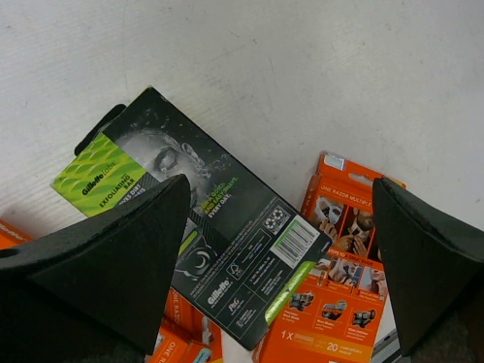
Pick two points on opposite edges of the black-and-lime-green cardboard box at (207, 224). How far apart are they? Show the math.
Physical size ≈ 17.7 cm
Endpoints: (98, 133), (290, 294)
Size in pixels = √((290 − 98)² + (294 − 133)²) = 251 px
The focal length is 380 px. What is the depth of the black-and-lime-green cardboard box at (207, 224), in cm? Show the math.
Depth = focal length × physical size / size in pixels = 380 × 17.7 / 251 = 26.8 cm
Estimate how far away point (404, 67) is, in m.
0.410
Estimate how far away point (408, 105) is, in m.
0.407
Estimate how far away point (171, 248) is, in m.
0.126
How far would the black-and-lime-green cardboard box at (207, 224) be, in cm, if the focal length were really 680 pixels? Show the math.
Depth = focal length × physical size / size in pixels = 680 × 17.7 / 251 = 48.0 cm
